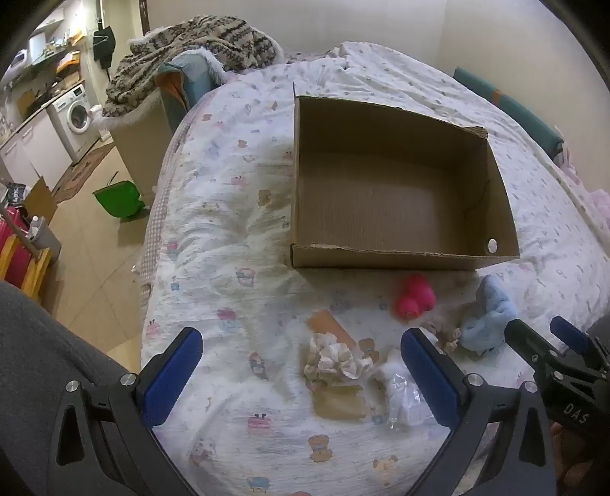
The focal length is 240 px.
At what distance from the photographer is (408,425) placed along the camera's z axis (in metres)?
0.165

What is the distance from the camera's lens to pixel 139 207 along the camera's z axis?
945 millimetres

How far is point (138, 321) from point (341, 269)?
858 mm

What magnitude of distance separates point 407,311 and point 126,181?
111.8cm

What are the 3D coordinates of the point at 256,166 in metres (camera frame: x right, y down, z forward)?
(-0.074, -0.152, 0.357)

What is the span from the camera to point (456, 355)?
0.210 meters

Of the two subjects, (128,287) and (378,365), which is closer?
(378,365)

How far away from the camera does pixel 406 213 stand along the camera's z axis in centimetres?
30.7

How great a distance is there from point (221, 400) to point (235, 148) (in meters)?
0.394

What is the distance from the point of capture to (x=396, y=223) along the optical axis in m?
0.302

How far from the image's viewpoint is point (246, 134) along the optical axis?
1.374 ft

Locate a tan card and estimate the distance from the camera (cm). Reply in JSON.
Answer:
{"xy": [337, 405], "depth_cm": 18.5}

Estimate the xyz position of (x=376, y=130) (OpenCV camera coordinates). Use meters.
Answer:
(0.098, -0.172, 0.267)

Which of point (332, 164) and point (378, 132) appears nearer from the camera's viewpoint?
point (378, 132)

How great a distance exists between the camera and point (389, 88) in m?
0.703

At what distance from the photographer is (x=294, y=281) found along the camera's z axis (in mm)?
251

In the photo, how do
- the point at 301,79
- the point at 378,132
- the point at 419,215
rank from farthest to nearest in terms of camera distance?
the point at 301,79
the point at 419,215
the point at 378,132

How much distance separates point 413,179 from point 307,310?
0.258 m
